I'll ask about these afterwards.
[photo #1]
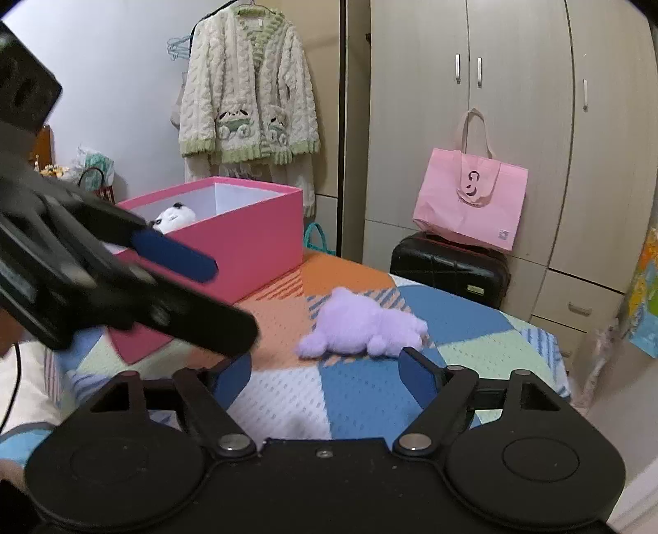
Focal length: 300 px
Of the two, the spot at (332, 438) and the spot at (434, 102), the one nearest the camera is the spot at (332, 438).
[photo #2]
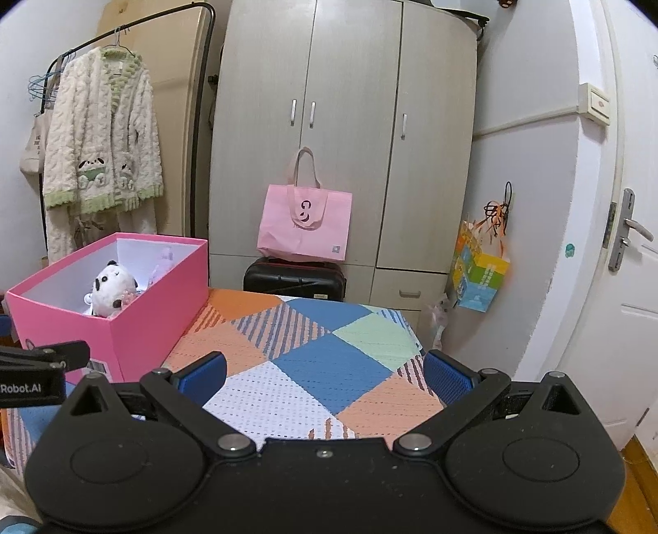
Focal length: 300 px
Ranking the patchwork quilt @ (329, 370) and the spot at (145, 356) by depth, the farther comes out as the patchwork quilt @ (329, 370).
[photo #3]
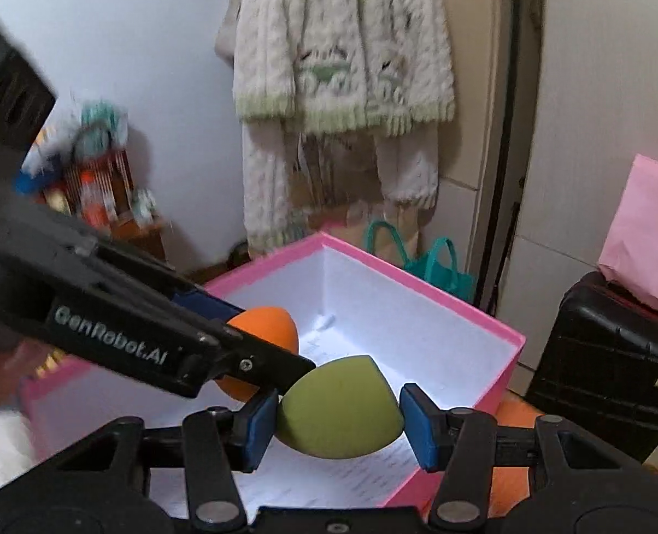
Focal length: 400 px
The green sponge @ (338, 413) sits 5 inches from the camera.
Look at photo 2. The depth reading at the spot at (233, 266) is 49 inches.
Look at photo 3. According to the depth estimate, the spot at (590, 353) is 27 inches from the camera.
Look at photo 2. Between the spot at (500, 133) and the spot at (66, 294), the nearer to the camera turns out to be the spot at (66, 294).
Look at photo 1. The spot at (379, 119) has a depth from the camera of 38 inches.
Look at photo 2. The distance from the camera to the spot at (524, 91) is 27 inches.
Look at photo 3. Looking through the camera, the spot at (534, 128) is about 32 inches away.
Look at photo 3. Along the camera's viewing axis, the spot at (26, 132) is 5 inches out.
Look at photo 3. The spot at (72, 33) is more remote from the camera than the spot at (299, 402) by 31 inches.
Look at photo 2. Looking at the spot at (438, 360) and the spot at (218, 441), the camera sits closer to the spot at (218, 441).
